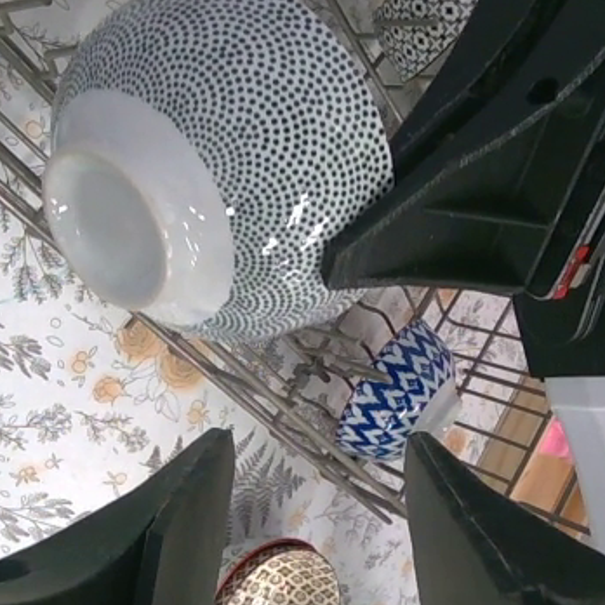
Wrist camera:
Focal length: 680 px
Does the blue zigzag bowl @ (419, 400) lie on the left-hand or right-hand side of the gripper?

Right

What's the approach-axis offset to the blue zigzag bowl @ (419, 400) from the fingertips?

Roughly 19.3 centimeters

